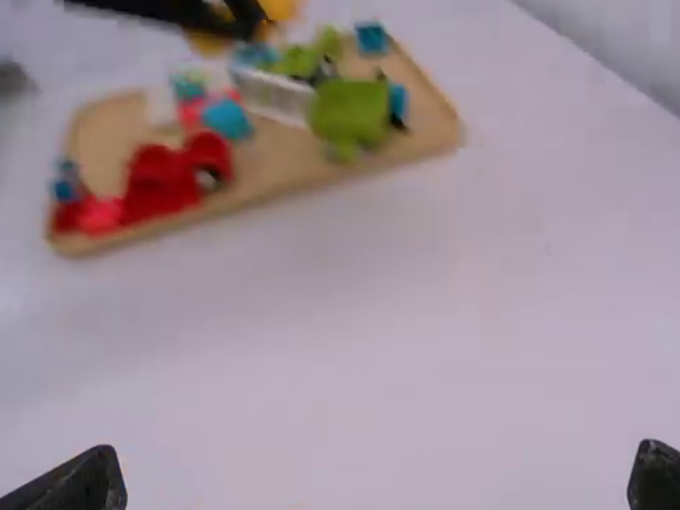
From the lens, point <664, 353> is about 29.0 cm away.
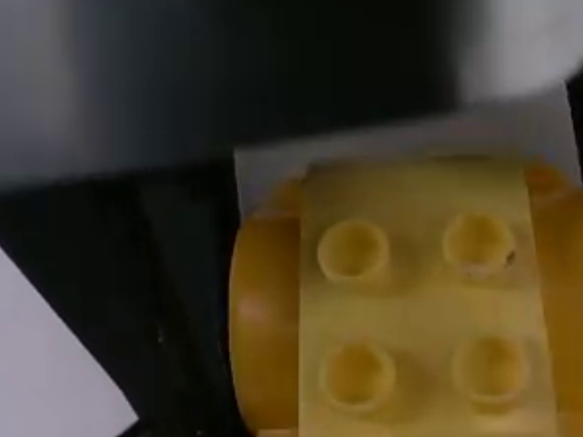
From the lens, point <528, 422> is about 9.2 cm away.
